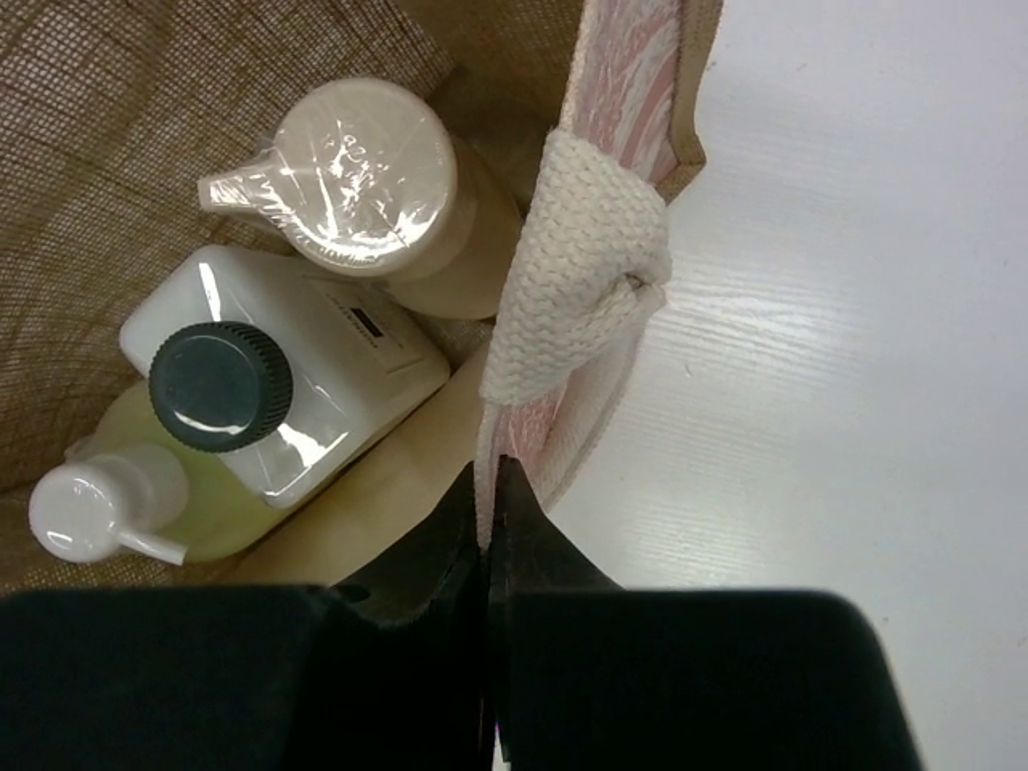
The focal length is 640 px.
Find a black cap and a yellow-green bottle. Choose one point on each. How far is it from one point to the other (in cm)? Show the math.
Black cap: at (281, 387), depth: about 16.7 cm
Yellow-green bottle: at (146, 484), depth: about 19.1 cm
Gap in the image plane: about 5.8 cm
Depth gap = 19.1 - 16.7 = 2.4 cm
Distance = sqrt(gap in the image plane^2 + depth gap^2) = sqrt(5.8^2 + 2.4^2) = 6.3 cm
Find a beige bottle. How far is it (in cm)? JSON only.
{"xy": [362, 169], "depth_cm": 14.8}
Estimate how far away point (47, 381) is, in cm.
24.9
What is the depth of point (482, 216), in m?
0.178
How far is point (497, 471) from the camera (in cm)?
12.9
